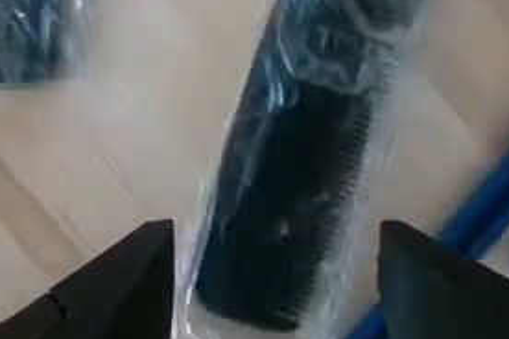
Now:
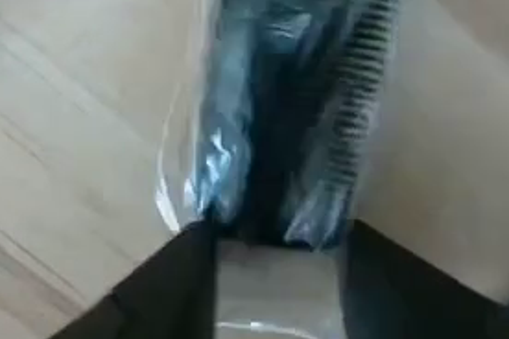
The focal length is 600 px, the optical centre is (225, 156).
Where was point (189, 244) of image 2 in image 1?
on the gripper
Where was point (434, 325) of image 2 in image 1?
on the gripper
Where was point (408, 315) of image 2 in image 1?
on the gripper
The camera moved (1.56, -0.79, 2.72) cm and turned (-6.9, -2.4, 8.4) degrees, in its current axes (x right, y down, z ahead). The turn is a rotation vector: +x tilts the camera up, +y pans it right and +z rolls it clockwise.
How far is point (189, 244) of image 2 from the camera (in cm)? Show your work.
In image 1: it moves with the camera, so can't triangulate
Estimated depth ~ 9.4 cm
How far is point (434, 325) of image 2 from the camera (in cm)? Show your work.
In image 1: it moves with the camera, so can't triangulate
Estimated depth ~ 6.9 cm
